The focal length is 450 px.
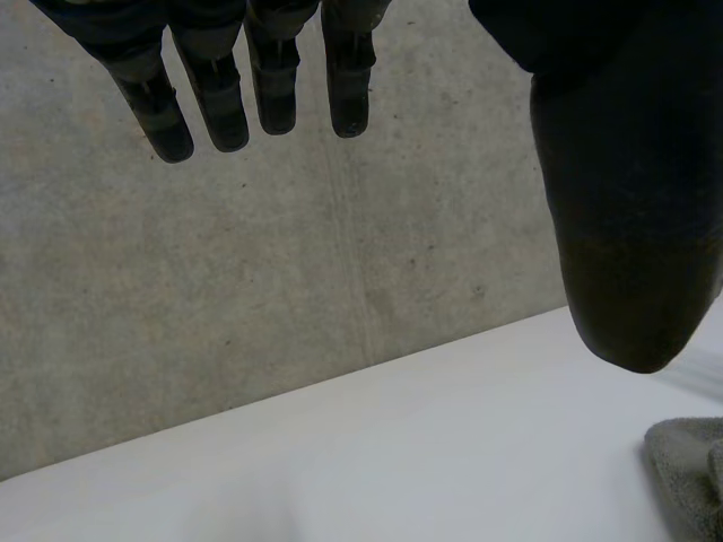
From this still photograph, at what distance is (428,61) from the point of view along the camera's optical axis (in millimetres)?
694

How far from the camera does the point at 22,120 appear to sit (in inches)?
21.30

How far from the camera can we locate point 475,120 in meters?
0.73

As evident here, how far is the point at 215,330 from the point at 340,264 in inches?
8.26

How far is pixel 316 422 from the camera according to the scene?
586 millimetres

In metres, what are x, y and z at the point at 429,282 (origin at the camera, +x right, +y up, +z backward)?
(0.112, -0.013, -0.742)

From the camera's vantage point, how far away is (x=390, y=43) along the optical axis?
673 millimetres

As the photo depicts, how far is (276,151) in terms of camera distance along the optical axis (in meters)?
0.64

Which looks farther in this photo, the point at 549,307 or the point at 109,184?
the point at 549,307

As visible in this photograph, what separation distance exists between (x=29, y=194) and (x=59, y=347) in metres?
0.20

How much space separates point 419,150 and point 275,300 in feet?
1.08

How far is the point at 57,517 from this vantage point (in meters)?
0.47

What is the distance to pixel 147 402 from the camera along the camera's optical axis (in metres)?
0.63

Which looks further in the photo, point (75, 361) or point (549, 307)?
point (549, 307)

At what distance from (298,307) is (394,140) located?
30.0cm

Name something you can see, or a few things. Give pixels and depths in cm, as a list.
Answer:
- concrete wall (282, 261): 66.3 cm

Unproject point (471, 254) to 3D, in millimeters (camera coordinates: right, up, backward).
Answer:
(187, 35, -759)
